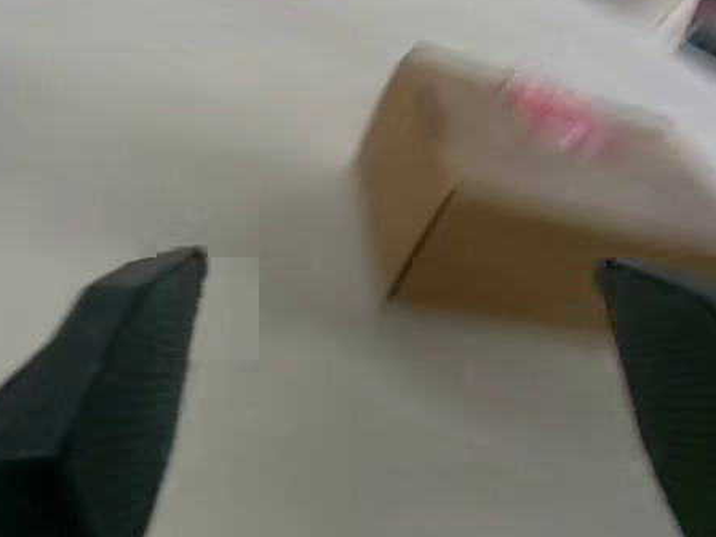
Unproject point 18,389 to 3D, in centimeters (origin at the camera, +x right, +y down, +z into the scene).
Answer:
(-3.3, 1.2, 6.2)

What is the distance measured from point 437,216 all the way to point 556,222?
1.50 inches

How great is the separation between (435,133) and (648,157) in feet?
0.32

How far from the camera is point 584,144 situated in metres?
0.23

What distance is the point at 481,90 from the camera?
0.782 feet

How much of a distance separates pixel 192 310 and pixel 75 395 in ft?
0.12

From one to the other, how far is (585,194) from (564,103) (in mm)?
70

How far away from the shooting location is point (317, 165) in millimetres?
237

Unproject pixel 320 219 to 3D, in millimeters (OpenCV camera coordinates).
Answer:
(-13, -17, 215)

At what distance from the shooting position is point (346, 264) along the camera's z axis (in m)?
0.20

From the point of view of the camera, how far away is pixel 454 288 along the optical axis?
201 millimetres

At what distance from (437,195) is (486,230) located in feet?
0.06

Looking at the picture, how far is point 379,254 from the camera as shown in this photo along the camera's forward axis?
0.21 metres

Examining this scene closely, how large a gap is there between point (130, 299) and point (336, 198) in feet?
0.51

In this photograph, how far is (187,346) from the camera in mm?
94

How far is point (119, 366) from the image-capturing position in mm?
67

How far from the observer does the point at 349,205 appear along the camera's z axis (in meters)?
0.23

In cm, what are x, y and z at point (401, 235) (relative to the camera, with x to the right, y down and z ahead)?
(1.4, -1.1, 20.0)
